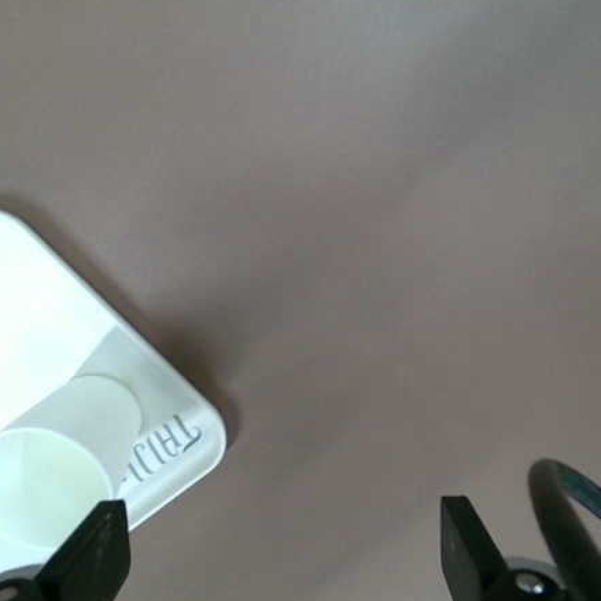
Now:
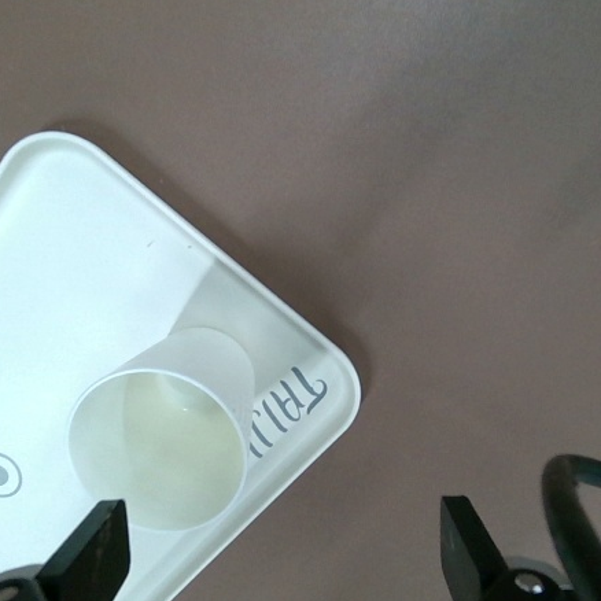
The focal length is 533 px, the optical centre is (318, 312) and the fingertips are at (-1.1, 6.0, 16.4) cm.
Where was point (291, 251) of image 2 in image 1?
[182, 324]
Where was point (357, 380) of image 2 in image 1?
[224, 433]
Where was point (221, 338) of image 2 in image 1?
[115, 387]
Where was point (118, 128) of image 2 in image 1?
[41, 206]
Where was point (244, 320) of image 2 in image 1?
[137, 372]
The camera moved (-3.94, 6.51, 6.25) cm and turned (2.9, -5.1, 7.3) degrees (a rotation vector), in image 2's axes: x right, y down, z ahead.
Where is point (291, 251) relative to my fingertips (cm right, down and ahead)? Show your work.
Match in image 1: (182, 324)
Lens distortion: small
Without the rotation = (182, 324) rotated by (-2.9, 5.1, -7.3) degrees = (235, 364)
Parallax in y = 364 - 251 = 113 px
Pixels from centre = 364 - 312 = 52 px
Depth = (focal length * move down - pixels from centre * move ahead) / parallax = (533 * 6.51 - 52 * 6.25) / 113 = (3469.83 - 325) / 113 = 3144.83 / 113 = 27.8 cm
Right of the camera = (x - centre x) * depth / focal length = (291 - 318) * 27.8 / 533 = -1.4 cm
Down from the camera = (y - centre y) * depth / focal length = (251 - 312) * 27.8 / 533 = -3.2 cm
Offset = (right, down, depth) - fingertips = (-1.4, -3.2, 27.8) - (-1.1, 6.0, 16.4) = (-0.3, -9.2, 11.4) cm
Between the fingers? no
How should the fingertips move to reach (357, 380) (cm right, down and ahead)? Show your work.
Match in image 1: (224, 433)
Lens distortion: small
Without the rotation = (224, 433) rotated by (-2.9, 5.1, -7.3) degrees = (289, 468)
Parallax in y = 468 - 380 = 88 px
Pixels from centre = 468 - 312 = 156 px
Depth = (focal length * move down - pixels from centre * move ahead) / parallax = (533 * 6.51 - 156 * 6.25) / 88 = (3469.83 - 975) / 88 = 2494.83 / 88 = 28.4 cm
Right of the camera = (x - centre x) * depth / focal length = (357 - 318) * 28.4 / 533 = 2.1 cm
Down from the camera = (y - centre y) * depth / focal length = (380 - 312) * 28.4 / 533 = 3.6 cm
Offset = (right, down, depth) - fingertips = (2.1, 3.6, 28.4) - (-1.1, 6.0, 16.4) = (3.2, -2.4, 12.0) cm
Between the fingers? no
